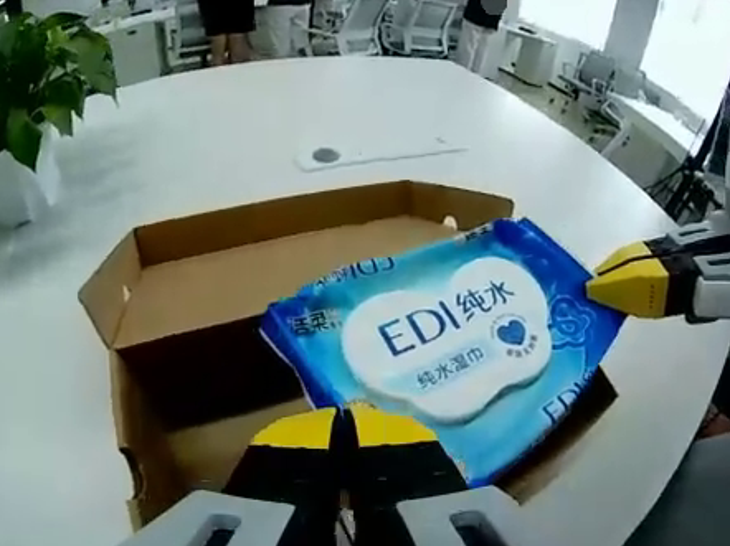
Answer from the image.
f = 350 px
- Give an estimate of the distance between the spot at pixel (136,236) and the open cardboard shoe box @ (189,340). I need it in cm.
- ~16 cm
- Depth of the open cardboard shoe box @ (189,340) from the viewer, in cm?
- The camera is 19 cm from the open cardboard shoe box @ (189,340).
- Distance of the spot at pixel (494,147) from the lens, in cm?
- The camera is 59 cm from the spot at pixel (494,147).
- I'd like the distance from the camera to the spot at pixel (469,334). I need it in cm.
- Estimated at 16 cm.
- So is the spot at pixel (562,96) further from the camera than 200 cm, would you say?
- yes
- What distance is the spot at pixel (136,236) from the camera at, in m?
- Approximately 0.28 m.
